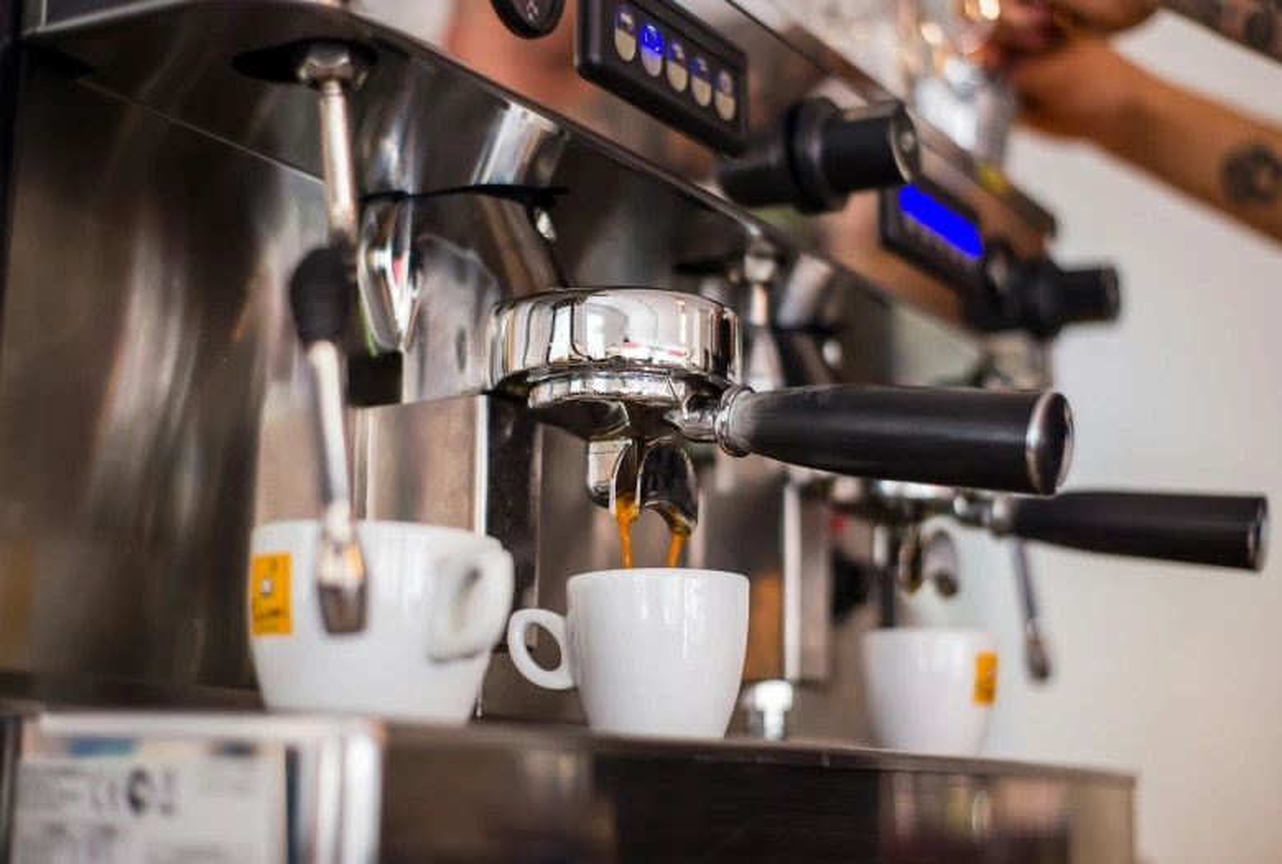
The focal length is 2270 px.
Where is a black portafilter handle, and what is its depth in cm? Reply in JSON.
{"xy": [909, 435], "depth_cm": 75.2}
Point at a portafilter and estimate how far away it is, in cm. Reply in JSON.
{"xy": [797, 427], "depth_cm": 77.9}
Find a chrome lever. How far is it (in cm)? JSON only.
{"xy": [331, 333], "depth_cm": 71.0}
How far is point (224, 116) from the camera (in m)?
0.849
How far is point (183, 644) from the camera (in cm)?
84.3
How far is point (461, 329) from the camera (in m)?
0.898
